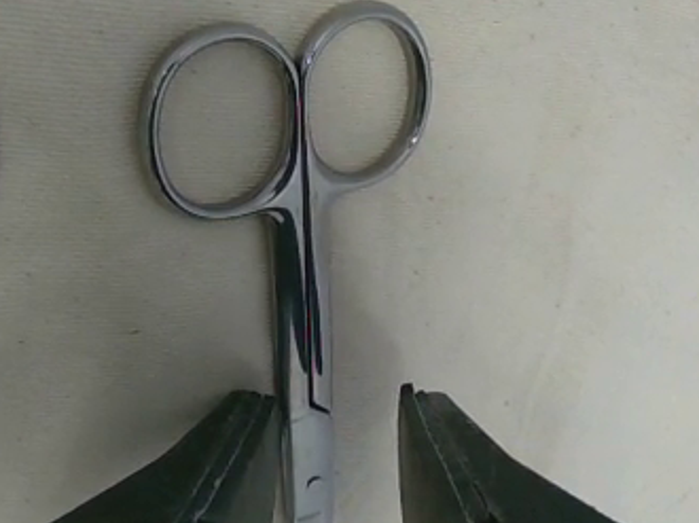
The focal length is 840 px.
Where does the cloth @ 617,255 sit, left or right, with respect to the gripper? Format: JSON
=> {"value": "right"}
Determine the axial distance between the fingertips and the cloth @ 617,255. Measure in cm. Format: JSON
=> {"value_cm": 4.5}
